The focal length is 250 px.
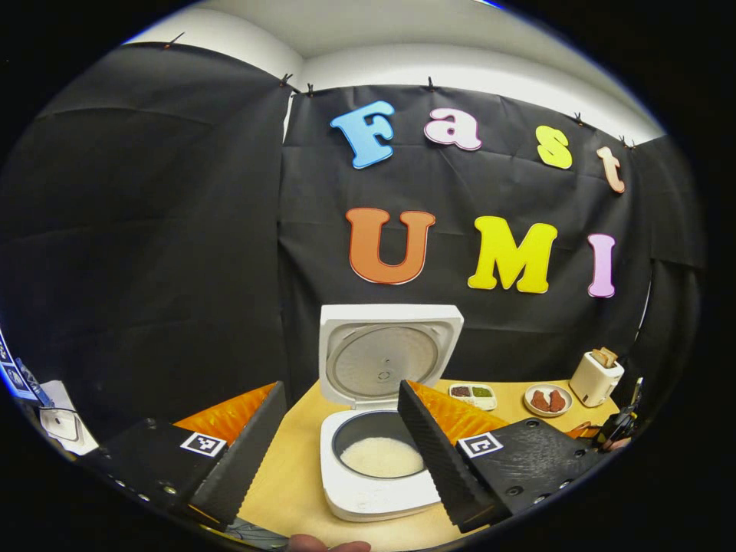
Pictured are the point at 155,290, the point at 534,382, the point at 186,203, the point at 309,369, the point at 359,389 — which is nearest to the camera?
the point at 359,389

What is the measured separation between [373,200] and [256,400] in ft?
2.70

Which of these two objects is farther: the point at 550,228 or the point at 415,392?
the point at 550,228

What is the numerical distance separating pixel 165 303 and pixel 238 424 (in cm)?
61.0

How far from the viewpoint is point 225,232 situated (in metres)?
0.64

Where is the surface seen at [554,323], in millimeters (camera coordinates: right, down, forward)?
(737, 205, 736)

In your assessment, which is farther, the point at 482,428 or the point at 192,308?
the point at 192,308

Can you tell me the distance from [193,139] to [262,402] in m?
0.77

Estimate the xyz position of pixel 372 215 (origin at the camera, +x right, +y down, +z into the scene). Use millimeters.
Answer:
(17, -242, 843)

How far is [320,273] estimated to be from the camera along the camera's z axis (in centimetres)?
87.6

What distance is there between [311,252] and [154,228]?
1.812 feet

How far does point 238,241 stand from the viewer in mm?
687

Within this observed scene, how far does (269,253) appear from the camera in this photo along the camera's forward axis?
816mm

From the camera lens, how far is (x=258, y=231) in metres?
0.76

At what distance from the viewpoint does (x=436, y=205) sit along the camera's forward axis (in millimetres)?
802

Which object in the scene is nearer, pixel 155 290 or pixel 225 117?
pixel 155 290

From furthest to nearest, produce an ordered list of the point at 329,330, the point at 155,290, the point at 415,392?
the point at 155,290, the point at 329,330, the point at 415,392

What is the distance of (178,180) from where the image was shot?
18.03 inches

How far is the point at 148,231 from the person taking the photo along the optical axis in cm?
41.0

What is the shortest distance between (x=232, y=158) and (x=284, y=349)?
2.730 ft

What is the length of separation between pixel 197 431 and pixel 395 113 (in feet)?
3.51

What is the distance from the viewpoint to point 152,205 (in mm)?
406

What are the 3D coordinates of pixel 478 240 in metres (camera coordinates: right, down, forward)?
(0.386, -0.141, 0.787)
